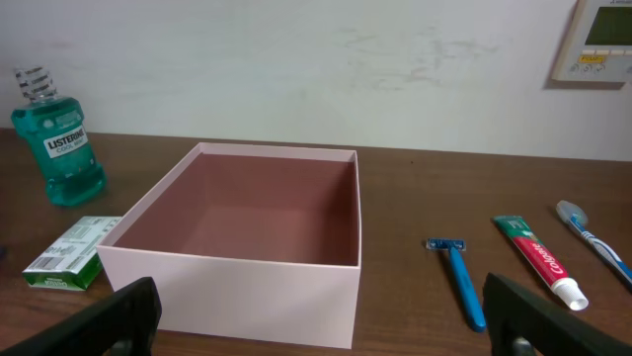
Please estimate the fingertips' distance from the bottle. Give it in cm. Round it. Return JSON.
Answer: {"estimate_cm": 45}
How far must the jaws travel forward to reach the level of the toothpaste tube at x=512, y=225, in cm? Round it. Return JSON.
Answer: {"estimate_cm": 26}
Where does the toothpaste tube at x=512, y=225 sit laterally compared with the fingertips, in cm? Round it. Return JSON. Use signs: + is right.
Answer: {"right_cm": 24}
